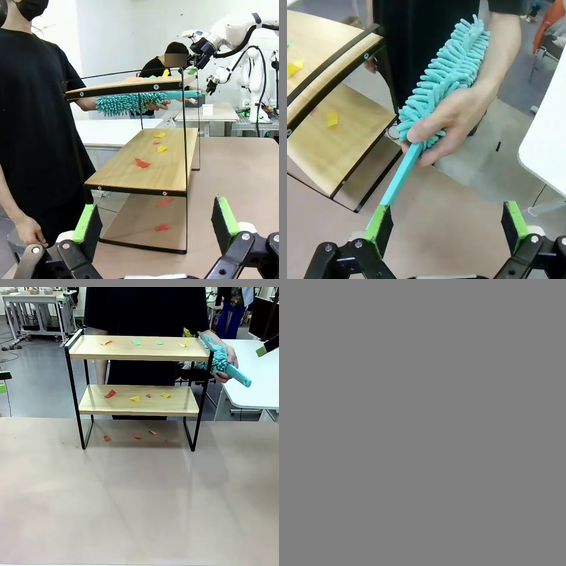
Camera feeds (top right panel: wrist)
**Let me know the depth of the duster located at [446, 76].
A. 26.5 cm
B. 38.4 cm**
A

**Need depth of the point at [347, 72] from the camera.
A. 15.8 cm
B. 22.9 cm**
B

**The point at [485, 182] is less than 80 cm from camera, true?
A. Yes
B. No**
B

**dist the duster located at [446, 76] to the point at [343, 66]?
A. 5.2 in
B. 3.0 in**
A

